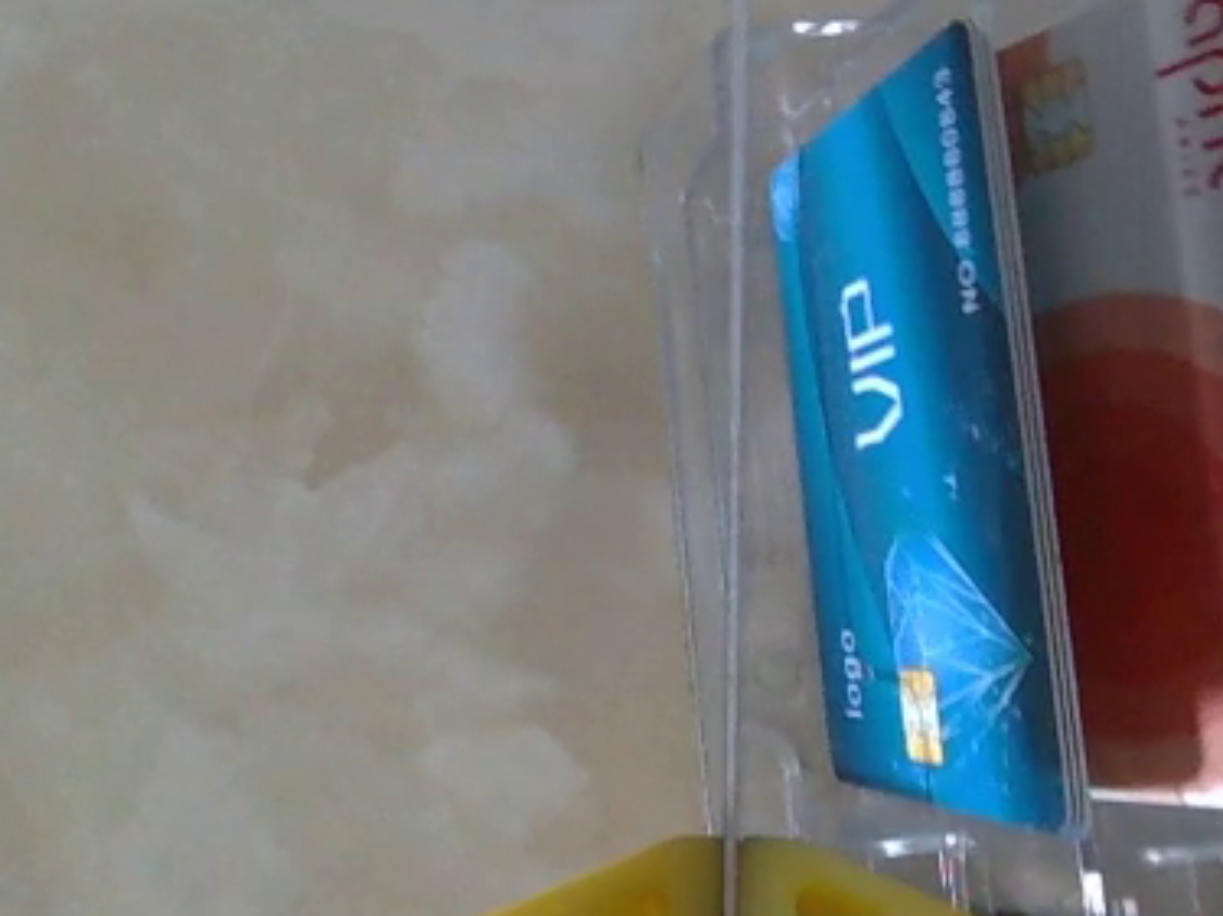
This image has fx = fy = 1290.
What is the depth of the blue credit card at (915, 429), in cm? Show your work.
Physical size ~ 8.4 cm
Edge pixels: (873, 89), (964, 811)
Apparent size = sqrt((964 - 873)**2 + (811 - 89)**2) = 728 px
Distance = focal length * physical size / apparent size = 1290 * 8.4 / 728 = 14.9 cm
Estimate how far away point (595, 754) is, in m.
0.173
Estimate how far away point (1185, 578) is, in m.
0.126
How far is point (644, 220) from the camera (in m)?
0.184
